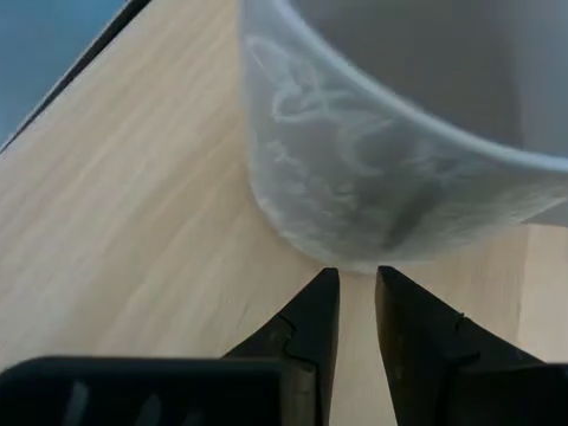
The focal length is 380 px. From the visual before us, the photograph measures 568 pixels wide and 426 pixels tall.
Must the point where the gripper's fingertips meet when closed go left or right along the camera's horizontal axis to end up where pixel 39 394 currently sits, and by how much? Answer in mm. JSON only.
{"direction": "left", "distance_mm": 44}

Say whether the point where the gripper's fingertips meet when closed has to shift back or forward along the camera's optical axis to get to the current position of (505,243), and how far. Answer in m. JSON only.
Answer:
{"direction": "forward", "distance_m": 0.218}

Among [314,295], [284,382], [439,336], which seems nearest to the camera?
[284,382]

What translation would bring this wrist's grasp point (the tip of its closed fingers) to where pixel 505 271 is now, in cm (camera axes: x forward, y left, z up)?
(20.6, -17.2, -3.1)

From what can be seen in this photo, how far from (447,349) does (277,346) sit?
0.090 ft

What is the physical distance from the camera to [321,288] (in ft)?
0.286

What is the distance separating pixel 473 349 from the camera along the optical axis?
59 mm

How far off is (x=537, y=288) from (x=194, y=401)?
1.190 ft

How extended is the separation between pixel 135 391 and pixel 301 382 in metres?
0.017

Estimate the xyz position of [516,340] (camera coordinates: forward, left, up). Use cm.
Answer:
(29.0, -18.8, -10.3)

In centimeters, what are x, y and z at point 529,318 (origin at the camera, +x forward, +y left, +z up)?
(29.9, -20.6, -8.9)

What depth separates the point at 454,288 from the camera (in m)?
0.301

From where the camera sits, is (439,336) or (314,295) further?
(314,295)

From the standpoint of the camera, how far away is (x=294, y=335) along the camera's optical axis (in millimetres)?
65

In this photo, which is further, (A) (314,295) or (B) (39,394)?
(A) (314,295)

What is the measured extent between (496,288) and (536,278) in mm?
45

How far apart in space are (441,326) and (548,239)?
0.345 meters

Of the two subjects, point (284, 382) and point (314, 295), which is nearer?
point (284, 382)

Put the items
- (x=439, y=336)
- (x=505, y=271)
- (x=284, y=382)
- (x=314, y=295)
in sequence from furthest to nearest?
1. (x=505, y=271)
2. (x=314, y=295)
3. (x=439, y=336)
4. (x=284, y=382)

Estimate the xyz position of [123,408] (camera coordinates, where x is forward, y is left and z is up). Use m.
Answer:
(0.037, 0.015, -0.018)

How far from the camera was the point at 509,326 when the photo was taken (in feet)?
0.965

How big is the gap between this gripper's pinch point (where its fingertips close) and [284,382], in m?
0.076

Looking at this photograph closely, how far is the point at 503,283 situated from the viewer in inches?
12.16

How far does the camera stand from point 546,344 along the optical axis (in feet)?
0.957

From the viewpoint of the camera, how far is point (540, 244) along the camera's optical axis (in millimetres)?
330

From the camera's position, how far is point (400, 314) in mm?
77
